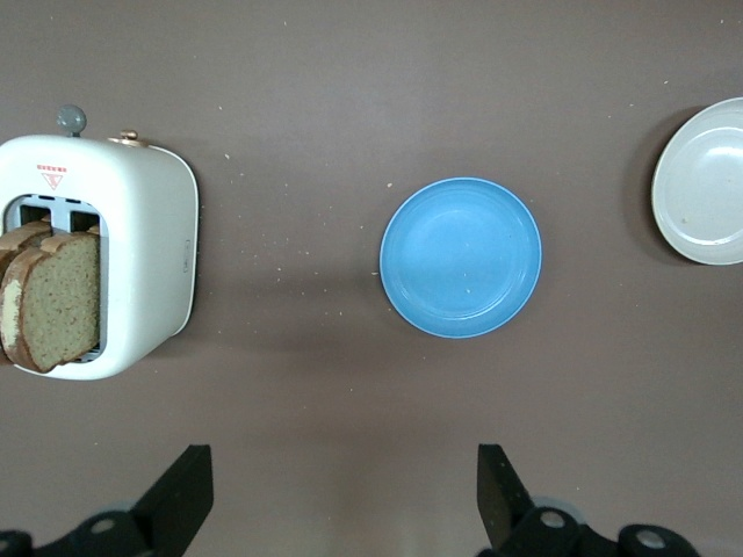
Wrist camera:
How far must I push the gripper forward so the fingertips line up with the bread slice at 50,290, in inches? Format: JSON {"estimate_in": 8}
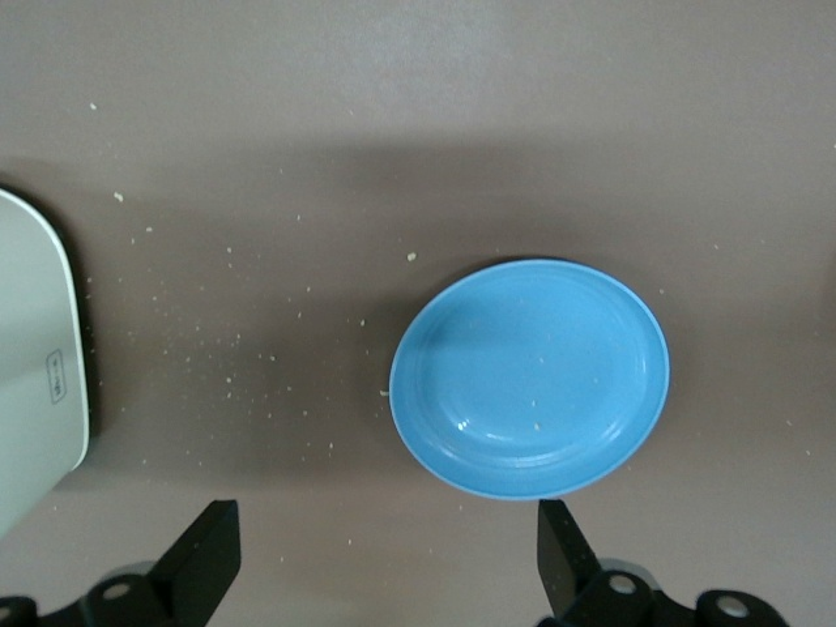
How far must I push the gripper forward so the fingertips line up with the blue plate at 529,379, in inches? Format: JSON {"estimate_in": 9}
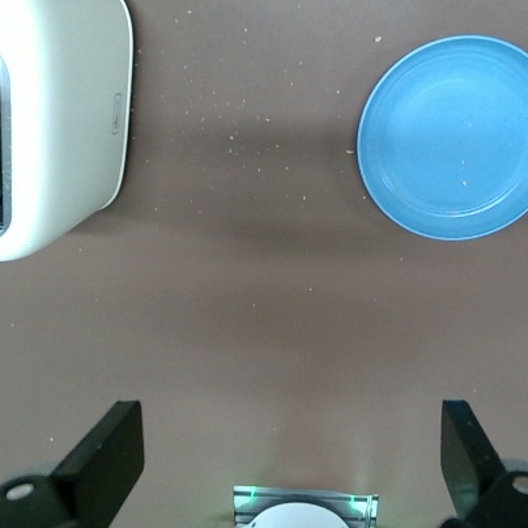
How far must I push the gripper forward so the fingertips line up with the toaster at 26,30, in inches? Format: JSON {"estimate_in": 7}
